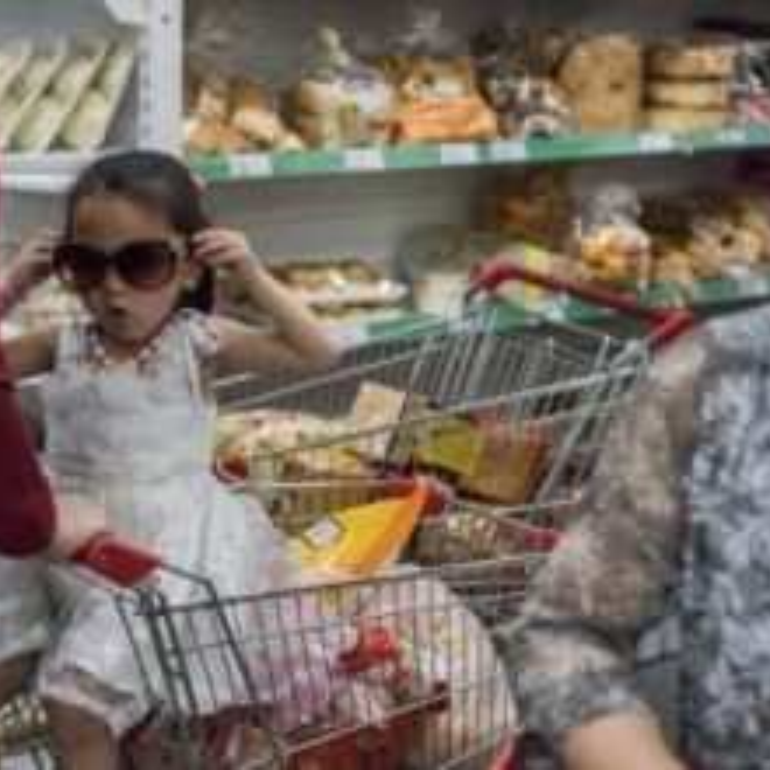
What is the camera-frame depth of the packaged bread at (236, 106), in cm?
351.2
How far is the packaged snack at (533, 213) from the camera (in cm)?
430.5
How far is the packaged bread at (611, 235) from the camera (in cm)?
427.0
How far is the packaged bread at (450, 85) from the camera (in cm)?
384.4
